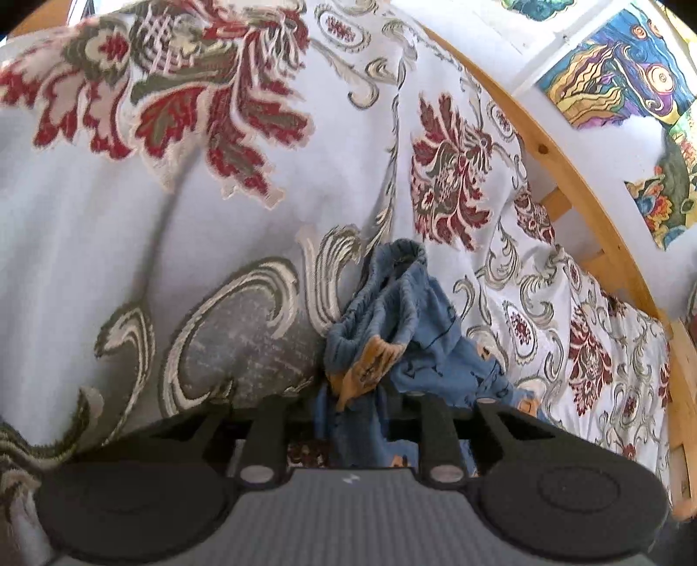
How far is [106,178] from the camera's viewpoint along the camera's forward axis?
5.8 centimetres

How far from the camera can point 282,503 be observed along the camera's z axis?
51 millimetres

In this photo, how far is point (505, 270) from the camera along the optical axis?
1.238ft

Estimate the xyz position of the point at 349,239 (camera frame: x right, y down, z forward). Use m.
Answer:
(-0.001, -0.030, 0.154)

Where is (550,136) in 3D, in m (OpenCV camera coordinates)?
(0.391, -0.325, 0.489)

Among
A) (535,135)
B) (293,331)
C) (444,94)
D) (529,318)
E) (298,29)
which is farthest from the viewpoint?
(535,135)

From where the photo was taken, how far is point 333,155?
0.15m

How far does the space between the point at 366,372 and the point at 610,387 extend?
510 mm

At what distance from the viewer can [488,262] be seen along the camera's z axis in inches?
13.93

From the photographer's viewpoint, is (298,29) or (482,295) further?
(482,295)

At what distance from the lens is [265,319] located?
116 millimetres

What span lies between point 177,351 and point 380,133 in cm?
17.1

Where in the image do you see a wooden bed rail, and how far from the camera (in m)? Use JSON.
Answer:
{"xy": [567, 175], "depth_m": 0.475}

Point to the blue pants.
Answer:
(391,331)

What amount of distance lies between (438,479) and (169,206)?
0.304 ft

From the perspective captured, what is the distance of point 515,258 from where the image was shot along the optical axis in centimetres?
38.9

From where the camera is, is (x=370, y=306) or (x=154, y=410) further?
(x=370, y=306)

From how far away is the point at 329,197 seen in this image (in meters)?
0.14

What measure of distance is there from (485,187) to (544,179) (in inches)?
11.22

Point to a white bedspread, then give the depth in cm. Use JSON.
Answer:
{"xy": [131, 261], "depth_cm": 6.4}
